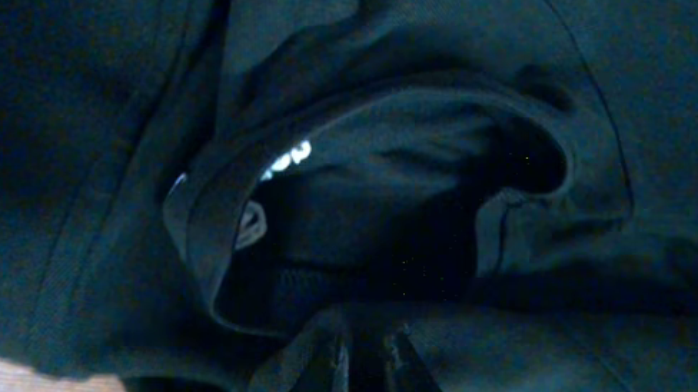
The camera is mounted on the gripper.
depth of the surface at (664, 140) roughly 6.8 inches
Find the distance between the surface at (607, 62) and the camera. roughly 6.4 inches
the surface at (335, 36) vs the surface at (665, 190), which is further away the surface at (665, 190)
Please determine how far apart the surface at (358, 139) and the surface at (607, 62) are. roughly 3.9 inches
